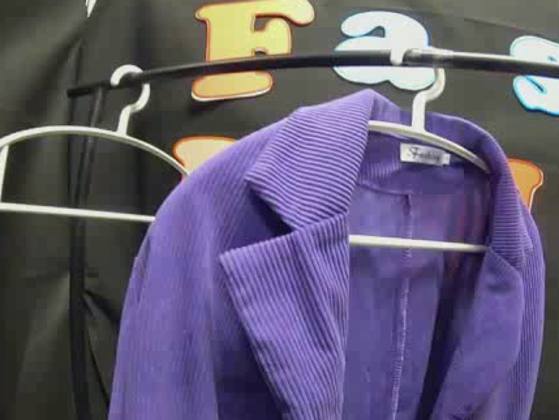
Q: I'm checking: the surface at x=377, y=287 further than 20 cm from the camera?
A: Yes
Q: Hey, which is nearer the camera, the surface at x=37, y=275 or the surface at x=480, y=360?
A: The surface at x=480, y=360
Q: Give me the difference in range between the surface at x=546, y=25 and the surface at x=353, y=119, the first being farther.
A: 54 cm
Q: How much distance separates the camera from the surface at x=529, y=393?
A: 31 cm
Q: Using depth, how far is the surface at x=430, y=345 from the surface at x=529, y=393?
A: 13 cm
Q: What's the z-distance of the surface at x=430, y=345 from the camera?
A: 32 cm
